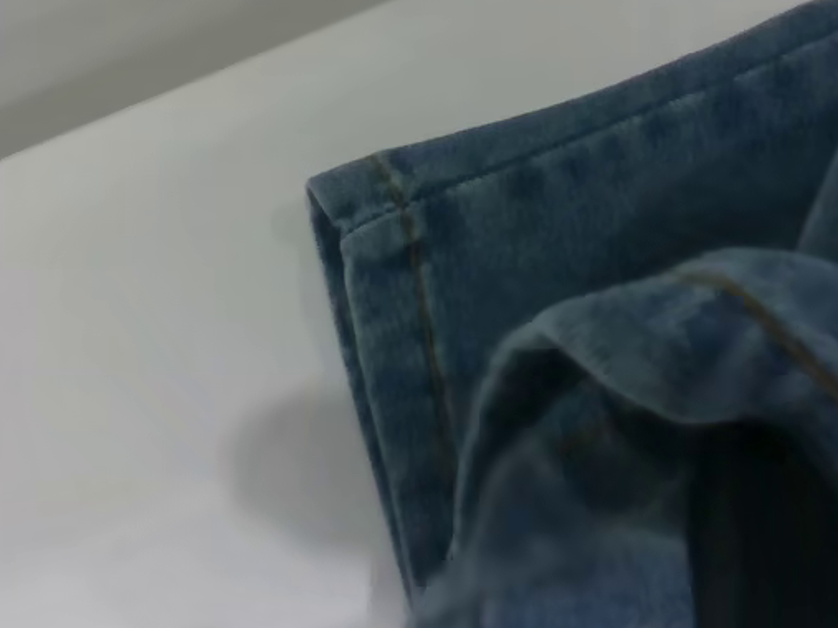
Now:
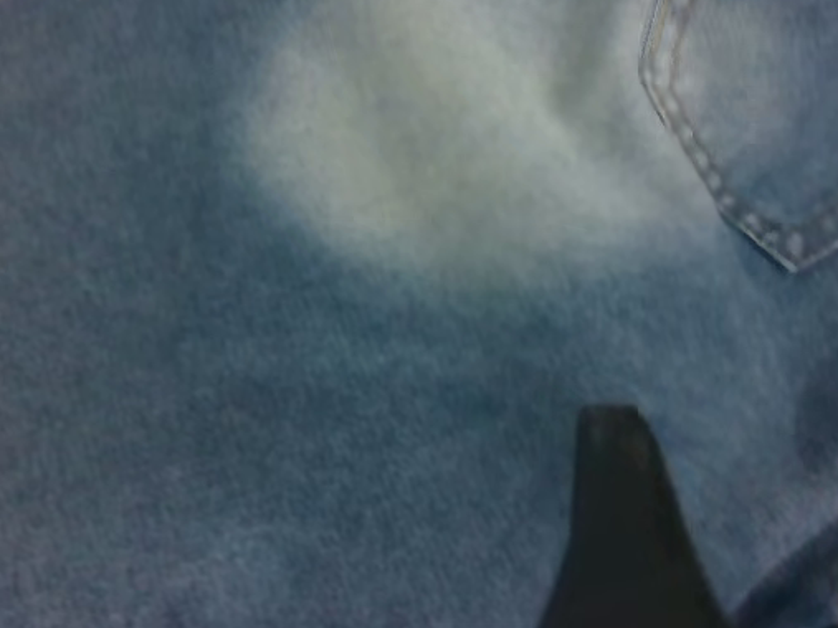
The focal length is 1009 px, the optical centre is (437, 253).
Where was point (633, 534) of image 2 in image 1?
on the gripper
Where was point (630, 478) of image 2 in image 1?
on the gripper
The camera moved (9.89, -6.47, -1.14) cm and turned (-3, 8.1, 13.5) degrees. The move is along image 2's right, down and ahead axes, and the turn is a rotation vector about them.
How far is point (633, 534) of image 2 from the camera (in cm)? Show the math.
In image 1: it moves with the camera, so can't triangulate
Depth by eye: about 9.4 cm
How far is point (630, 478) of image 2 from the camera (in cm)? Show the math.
In image 1: it moves with the camera, so can't triangulate
Depth by eye: about 10.5 cm
